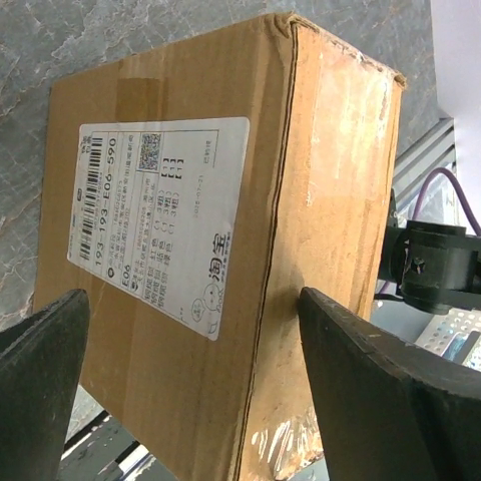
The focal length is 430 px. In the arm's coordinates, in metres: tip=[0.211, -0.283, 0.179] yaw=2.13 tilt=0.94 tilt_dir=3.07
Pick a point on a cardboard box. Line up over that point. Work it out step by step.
Cardboard box: pixel (220, 144)
Where the gripper would land: (142, 278)
Offset right in the image ≈ 0.012 m
Offset up in the image ≈ 0.050 m
Image right, in the arm's axes = (cos(yaw), sin(yaw)) = (cos(2.13), sin(2.13)) = (-0.531, 0.848)
Image up, in the arm's axes = (-sin(yaw), cos(yaw)) = (-0.848, -0.531)
Move = offset right * image right + offset up * image up = 0.012 * (-0.531, 0.848) + 0.050 * (-0.848, -0.531) = (-0.049, -0.016) m
New position = tip + move = (0.211, -0.283) + (-0.049, -0.016) = (0.162, -0.299) m
Length of the move = sqrt((-0.049)^2 + (-0.016)^2) = 0.052 m
Lined up before the move (within 0.02 m)? 0.052 >= 0.02, so no
